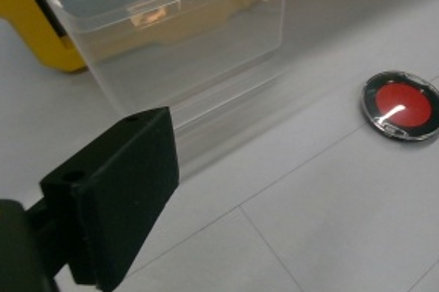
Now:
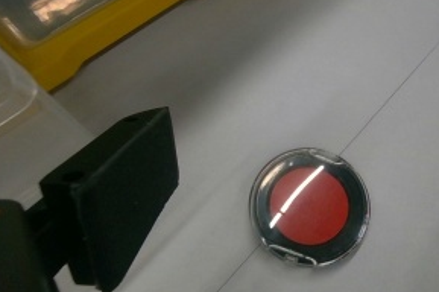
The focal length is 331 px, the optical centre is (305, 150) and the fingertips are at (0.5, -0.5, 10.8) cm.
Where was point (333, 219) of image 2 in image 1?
[420, 115]
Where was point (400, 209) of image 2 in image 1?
out of view
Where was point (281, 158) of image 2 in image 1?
[385, 76]
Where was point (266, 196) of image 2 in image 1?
[373, 95]
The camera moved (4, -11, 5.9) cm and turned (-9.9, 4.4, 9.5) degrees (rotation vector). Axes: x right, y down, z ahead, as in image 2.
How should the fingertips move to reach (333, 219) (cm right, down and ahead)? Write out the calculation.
Same point in image 1: (420, 115)
Lens distortion: small
With the camera's turn undone = (420, 115) rotated by (9.9, -4.4, -9.5) degrees = (384, 40)
Parallax in y = 40 - 219 = -179 px
Pixels from centre = 40 - 150 = -110 px
Depth = (focal length * move down - pixels from centre * move ahead) / parallax = (331 * (-11) - (-110) * 5.9) / (-179) = (-3641 - (-649)) / (-179) = -2992 / (-179) = 16.7 cm
Right of the camera = (x - centre x) * depth / focal length = (333 - 305) * 16.7 / 331 = 1.4 cm
Down from the camera = (y - centre y) * depth / focal length = (219 - 150) * 16.7 / 331 = 3.5 cm
From the fingertips = (right, down, depth) - fingertips = (1.4, 3.5, 16.7) - (0.5, -0.5, 10.8) = (0.9, 4.0, 5.9) cm
Between the fingers? no
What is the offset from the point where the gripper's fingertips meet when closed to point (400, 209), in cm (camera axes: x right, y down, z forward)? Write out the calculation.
Same point in image 1: out of view, so can't triangulate
Estimated depth ~ 18.0 cm
Right of the camera = (x - centre x) * depth / focal length = (400 - 305) * 18.0 / 331 = 5.2 cm
Down from the camera = (y - centre y) * depth / focal length = (209 - 150) * 18.0 / 331 = 3.2 cm
From the fingertips = (right, down, depth) - fingertips = (5.2, 3.2, 18.0) - (0.5, -0.5, 10.8) = (4.7, 3.7, 7.2) cm
Between the fingers? no
